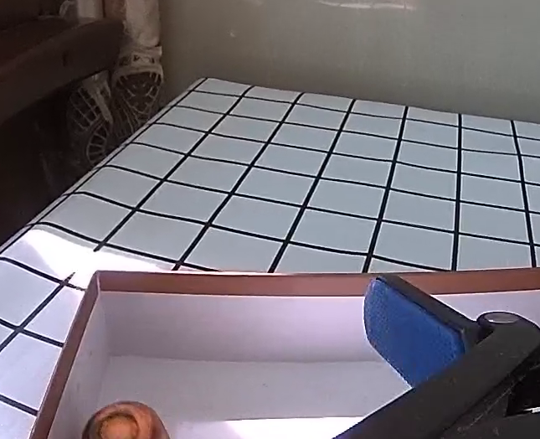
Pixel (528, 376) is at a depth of 3.5 in.
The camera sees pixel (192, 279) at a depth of 9.8 in.
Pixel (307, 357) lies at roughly 10.4 in from the camera.
